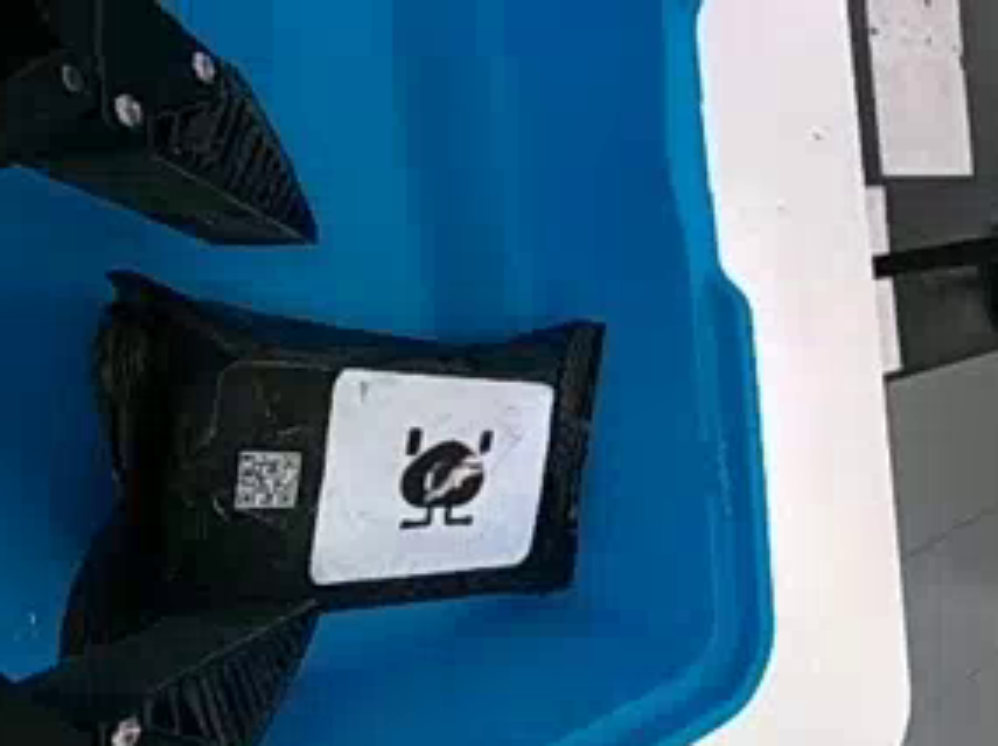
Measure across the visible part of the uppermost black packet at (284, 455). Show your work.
Physical size ≈ 12.5 cm
Edges: (109, 437), (579, 487)
Size in the image = sqrt((579 - 109)^2 + (487 - 437)^2) = 473 px
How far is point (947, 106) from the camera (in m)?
1.804
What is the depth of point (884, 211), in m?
1.663
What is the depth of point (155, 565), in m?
0.169
